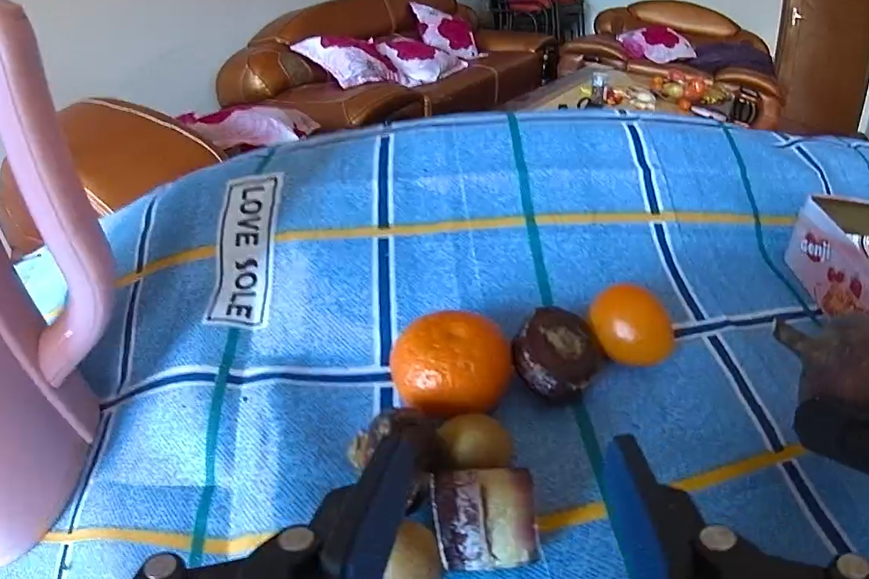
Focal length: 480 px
To find the pink tin box seen at [838, 234] in a copy of this photo flipped top-to-bottom, should you look on the left or right?
A) left
B) right
B) right
To keep the part of the pink tin box seen at [838, 234] in view, which half of the photo should you cover, the right or left?
A) right
B) left
B) left
